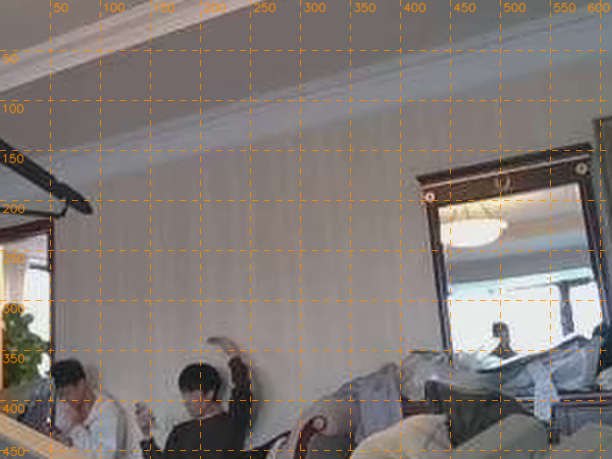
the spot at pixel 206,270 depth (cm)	426
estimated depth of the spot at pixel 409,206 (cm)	382
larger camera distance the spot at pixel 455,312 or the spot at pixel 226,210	spot at pixel 226,210
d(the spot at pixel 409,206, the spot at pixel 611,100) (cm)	97
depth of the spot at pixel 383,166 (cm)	391
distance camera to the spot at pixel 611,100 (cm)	351
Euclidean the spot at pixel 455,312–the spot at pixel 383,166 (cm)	79
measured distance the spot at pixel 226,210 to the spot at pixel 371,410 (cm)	152
